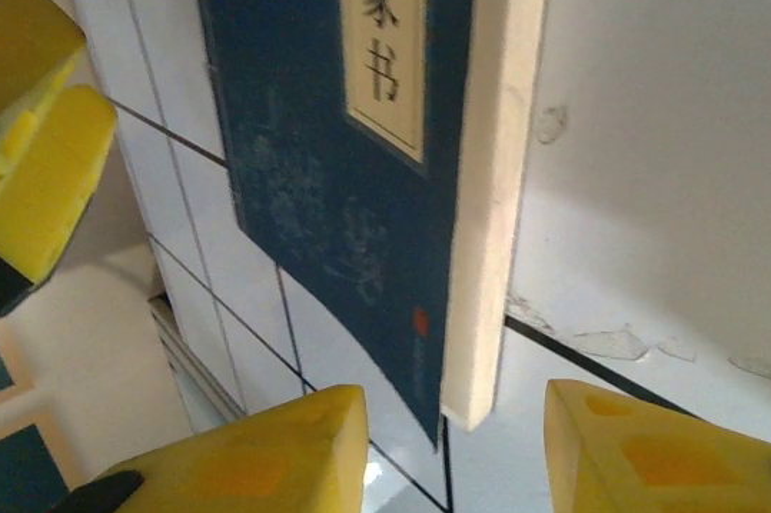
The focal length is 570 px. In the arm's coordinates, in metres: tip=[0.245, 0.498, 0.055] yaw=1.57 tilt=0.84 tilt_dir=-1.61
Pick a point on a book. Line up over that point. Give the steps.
Book: at (291, 69)
Where the gripper would land: (589, 316)
Offset right in the image ≈ -0.089 m
Offset up in the image ≈ 0.040 m
Image right, in the arm's axes = (cos(yaw), sin(yaw)) = (cos(1.57), sin(1.57)) = (0.001, 1.000)
Image up, in the arm's axes = (-sin(yaw), cos(yaw)) = (-1.000, 0.001)
Move = offset right × image right + offset up × image up = -0.089 × (0.001, 1.000) + 0.040 × (-1.000, 0.001) = (-0.040, -0.089) m
New position = tip + move = (0.245, 0.498) + (-0.040, -0.089) = (0.205, 0.409) m
Distance to move = √((-0.040)² + (-0.089)²) = 0.098 m
Already lined up (within 0.02 m)? 0.098 ≥ 0.02, so no
